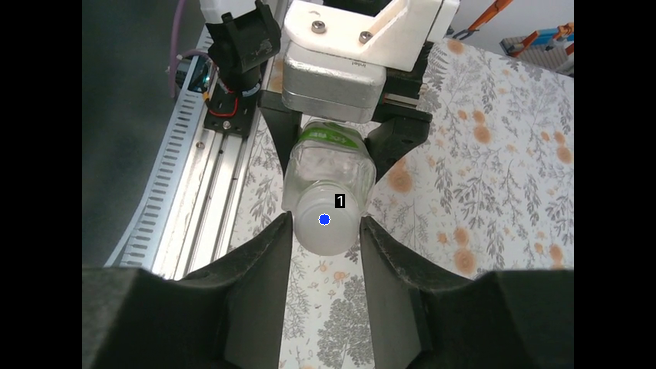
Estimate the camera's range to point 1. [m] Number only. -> 0.148
